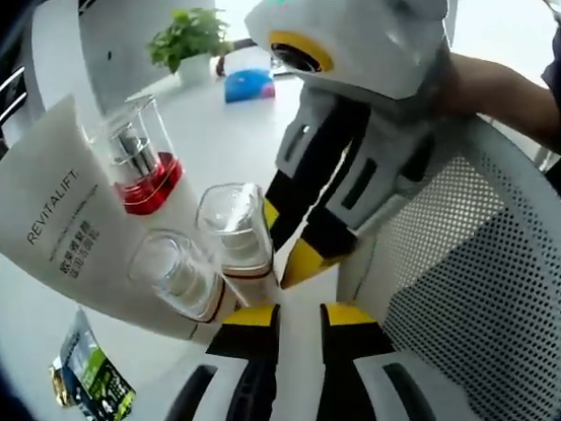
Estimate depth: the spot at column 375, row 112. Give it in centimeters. 8.7 cm or so.
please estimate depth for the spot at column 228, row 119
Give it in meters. Estimated at 0.419 m.
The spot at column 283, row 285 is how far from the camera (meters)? About 0.136 m from the camera.
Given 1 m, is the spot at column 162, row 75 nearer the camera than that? No
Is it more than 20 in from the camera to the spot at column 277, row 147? No
